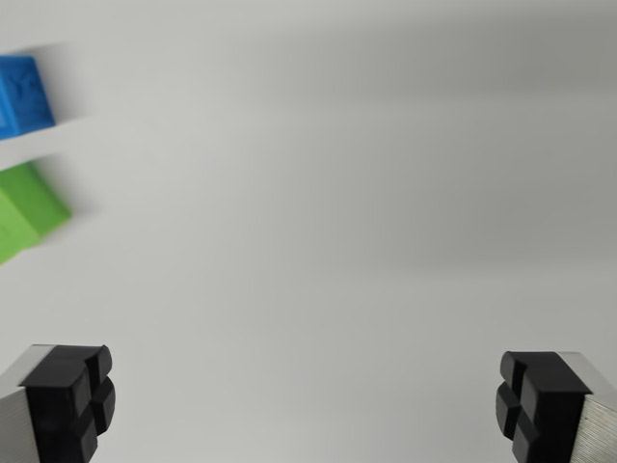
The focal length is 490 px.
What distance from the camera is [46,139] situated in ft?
1.246

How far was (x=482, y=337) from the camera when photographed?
0.433m

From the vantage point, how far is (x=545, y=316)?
426 mm

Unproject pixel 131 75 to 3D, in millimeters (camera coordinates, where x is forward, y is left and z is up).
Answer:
(366, 137, 117)

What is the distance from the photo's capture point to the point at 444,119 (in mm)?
375

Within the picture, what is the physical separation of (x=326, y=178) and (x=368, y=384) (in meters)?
0.195

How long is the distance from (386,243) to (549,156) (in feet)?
0.471

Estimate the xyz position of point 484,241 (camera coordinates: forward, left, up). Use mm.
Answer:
(405, -140, -7)

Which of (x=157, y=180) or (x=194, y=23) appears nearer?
(x=194, y=23)

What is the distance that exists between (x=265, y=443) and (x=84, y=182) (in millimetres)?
286

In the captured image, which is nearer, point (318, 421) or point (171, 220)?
point (171, 220)

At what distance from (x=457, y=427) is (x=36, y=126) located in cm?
43.5

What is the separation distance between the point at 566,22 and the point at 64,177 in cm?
39.6

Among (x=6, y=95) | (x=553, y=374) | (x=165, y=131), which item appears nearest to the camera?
(x=553, y=374)

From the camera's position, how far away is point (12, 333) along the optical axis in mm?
431

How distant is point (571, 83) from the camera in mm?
367

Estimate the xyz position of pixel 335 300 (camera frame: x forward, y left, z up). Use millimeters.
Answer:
(422, -17, -58)

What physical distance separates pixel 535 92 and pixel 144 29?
0.292 m

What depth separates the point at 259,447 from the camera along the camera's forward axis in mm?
469

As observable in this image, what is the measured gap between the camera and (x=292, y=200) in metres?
0.394

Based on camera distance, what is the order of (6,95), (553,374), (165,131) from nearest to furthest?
1. (553,374)
2. (6,95)
3. (165,131)

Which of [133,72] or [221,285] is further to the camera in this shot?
[221,285]

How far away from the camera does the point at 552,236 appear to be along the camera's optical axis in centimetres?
40.4
